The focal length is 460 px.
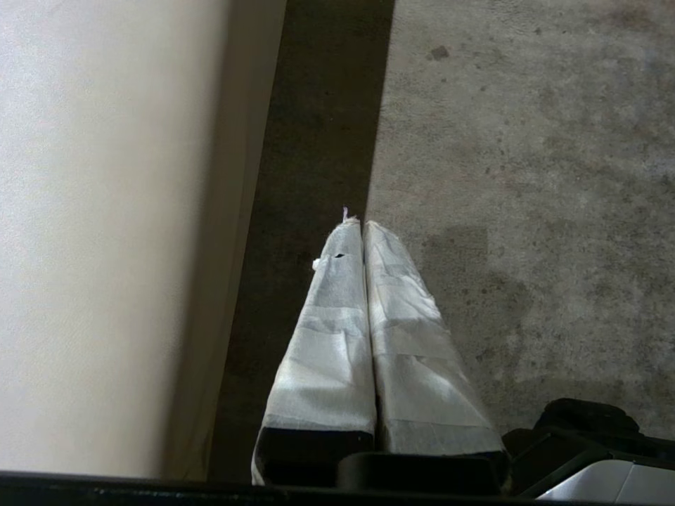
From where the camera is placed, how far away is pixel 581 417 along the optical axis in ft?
1.799

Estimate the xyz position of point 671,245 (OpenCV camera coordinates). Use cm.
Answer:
(45.1, -0.9, 62.8)

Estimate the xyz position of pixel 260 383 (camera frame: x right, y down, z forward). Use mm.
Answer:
(-100, 171, 584)

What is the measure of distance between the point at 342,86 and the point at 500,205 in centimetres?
26.7

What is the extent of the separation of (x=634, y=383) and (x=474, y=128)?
402 mm

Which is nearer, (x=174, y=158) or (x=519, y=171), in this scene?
(x=174, y=158)

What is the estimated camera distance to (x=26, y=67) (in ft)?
0.845

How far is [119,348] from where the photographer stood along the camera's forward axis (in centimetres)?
27.6

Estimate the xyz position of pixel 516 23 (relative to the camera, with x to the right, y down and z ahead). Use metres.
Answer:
(0.245, -0.315, 0.637)

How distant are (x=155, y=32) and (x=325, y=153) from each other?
0.344m

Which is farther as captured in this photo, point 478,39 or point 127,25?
point 478,39

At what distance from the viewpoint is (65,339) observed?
10.42 inches

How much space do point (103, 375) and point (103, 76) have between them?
18.1 centimetres

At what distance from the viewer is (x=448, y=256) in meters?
0.610

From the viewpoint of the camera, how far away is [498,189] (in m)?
0.619

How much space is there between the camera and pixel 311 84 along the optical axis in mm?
613

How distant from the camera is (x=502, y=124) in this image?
2.053ft

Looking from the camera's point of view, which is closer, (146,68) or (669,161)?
(146,68)

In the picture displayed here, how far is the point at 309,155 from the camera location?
0.607m

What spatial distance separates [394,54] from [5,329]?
0.553 meters

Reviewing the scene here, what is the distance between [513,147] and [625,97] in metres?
0.174
